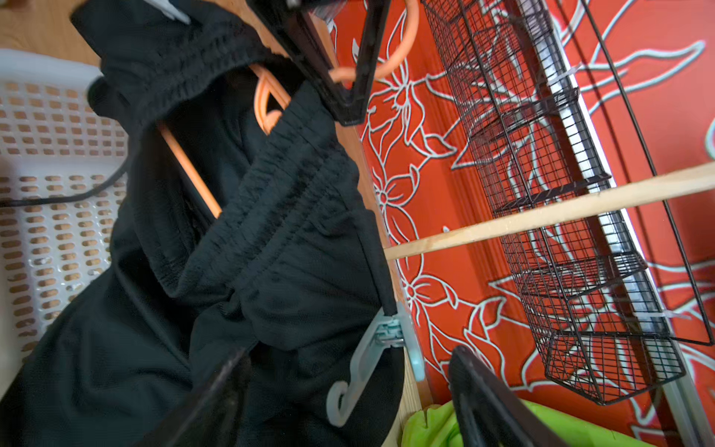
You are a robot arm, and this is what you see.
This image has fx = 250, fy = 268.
Could you work out how far sideways the hand has to go to line up with the white basket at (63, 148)? Use inches. Round it. -> 11 in to the left
Along the gripper's forward direction, how far do the fingertips have left to the white basket? Use inches. Round it. -> Around 7 in
